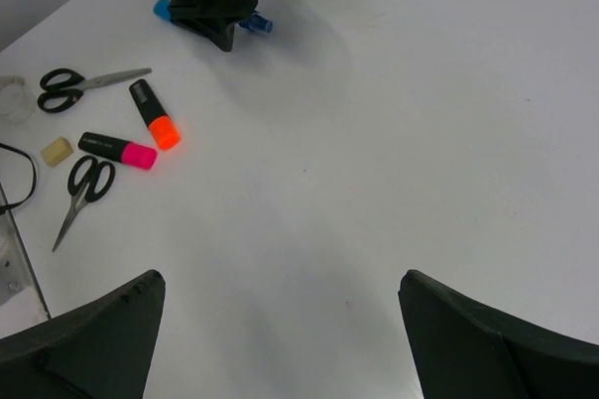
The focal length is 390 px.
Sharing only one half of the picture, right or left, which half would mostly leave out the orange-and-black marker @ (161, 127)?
right
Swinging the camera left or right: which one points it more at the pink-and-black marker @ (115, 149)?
left
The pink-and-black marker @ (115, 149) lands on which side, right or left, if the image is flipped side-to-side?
right
